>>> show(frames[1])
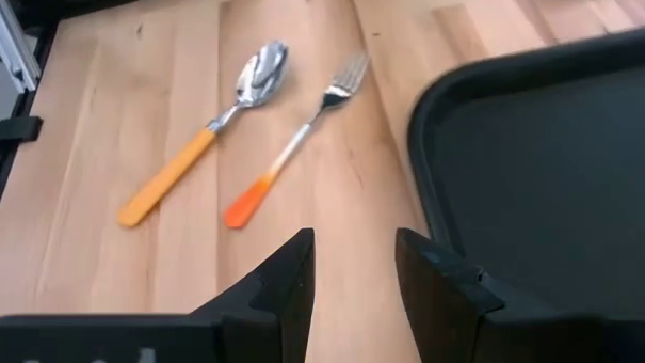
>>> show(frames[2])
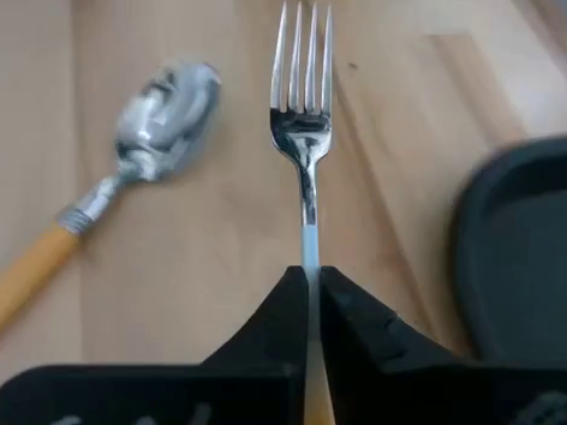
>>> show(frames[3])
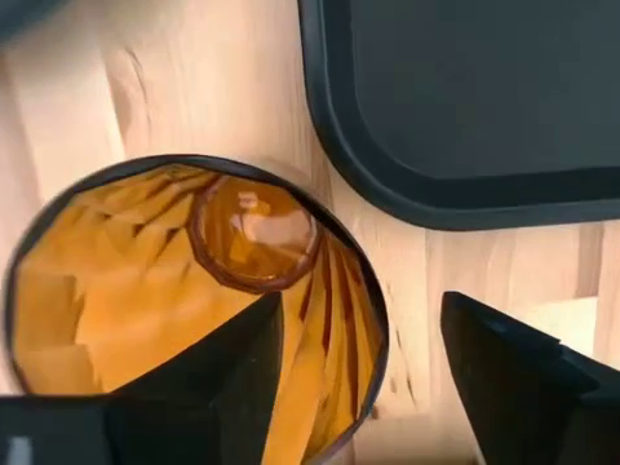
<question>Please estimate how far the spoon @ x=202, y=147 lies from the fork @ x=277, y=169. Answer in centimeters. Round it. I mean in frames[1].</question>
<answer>Roughly 6 centimetres.</answer>
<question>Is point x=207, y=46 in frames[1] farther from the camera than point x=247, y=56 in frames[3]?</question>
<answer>Yes.</answer>
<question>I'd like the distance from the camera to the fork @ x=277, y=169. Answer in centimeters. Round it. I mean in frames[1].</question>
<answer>Roughly 25 centimetres.</answer>
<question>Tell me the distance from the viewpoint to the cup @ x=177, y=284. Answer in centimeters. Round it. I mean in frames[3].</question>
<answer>Roughly 21 centimetres.</answer>
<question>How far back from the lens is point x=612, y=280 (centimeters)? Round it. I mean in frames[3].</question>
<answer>Roughly 21 centimetres.</answer>
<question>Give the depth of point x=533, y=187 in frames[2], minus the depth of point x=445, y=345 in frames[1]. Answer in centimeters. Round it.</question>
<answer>11 centimetres.</answer>
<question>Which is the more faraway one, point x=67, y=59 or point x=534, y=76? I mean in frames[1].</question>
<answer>Point x=67, y=59.</answer>
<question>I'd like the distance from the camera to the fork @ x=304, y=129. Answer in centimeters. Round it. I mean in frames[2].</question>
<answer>Roughly 14 centimetres.</answer>
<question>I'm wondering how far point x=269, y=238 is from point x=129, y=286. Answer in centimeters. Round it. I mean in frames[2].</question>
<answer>Roughly 6 centimetres.</answer>
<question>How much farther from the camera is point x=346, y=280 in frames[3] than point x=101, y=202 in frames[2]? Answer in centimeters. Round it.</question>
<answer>5 centimetres.</answer>
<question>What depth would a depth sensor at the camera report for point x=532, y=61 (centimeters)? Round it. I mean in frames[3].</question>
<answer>Roughly 18 centimetres.</answer>
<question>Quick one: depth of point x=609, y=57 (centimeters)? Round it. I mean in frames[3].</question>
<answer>Roughly 18 centimetres.</answer>
